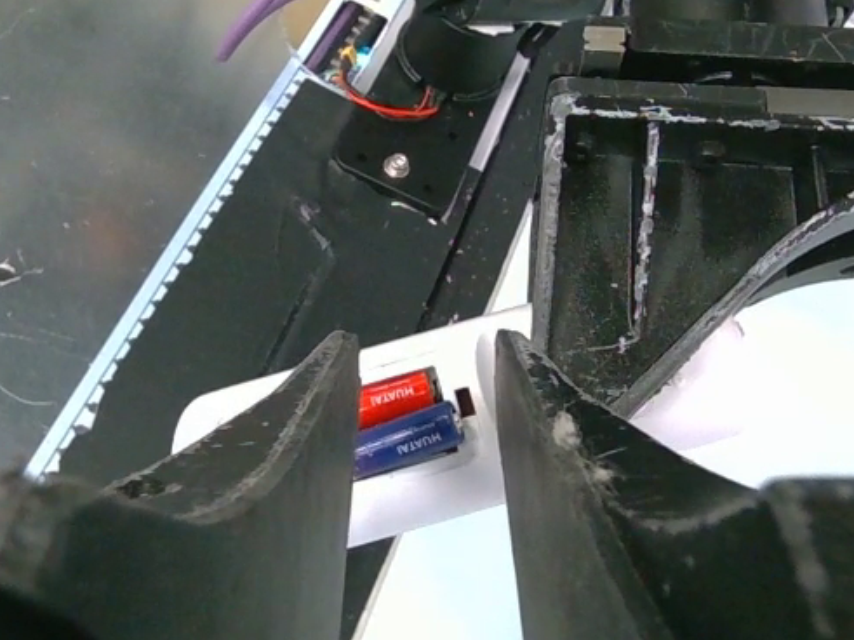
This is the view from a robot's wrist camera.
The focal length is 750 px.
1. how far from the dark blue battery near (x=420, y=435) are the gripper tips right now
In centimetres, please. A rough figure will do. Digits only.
3
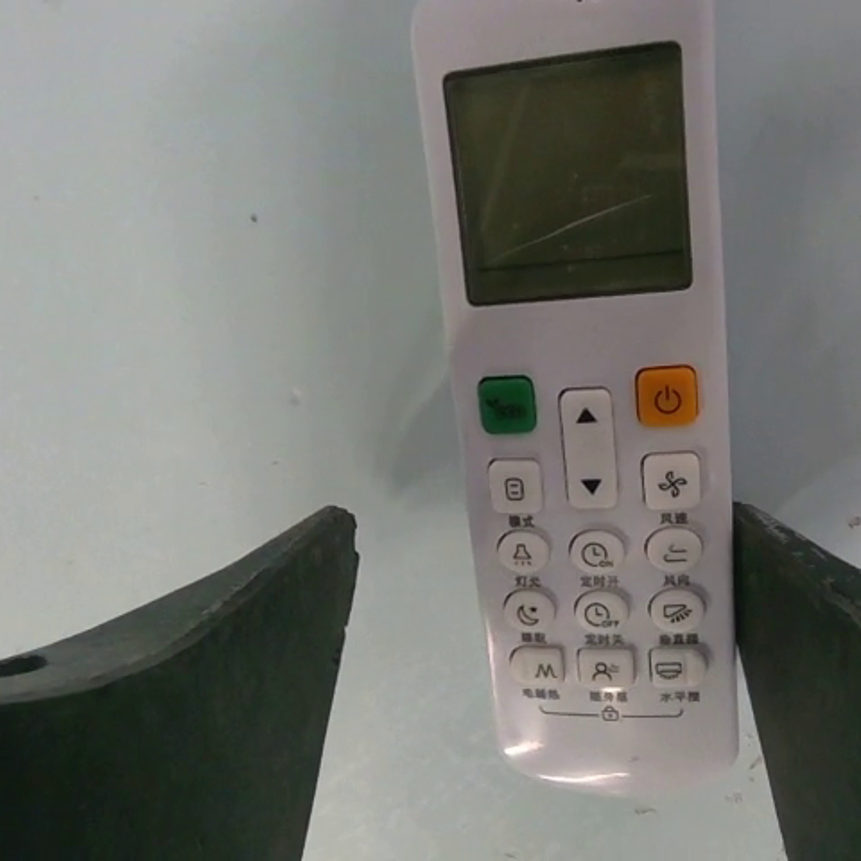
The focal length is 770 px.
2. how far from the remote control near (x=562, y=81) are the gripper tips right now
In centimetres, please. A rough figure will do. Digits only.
8
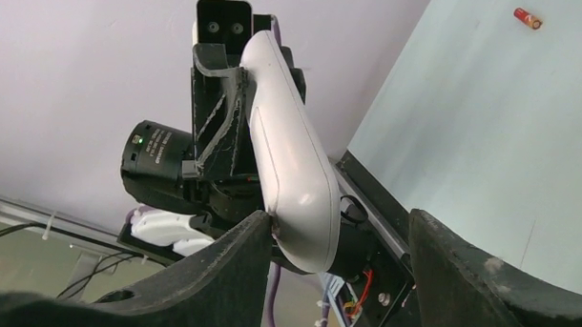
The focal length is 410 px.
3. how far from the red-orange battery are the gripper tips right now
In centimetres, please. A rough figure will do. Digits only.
38
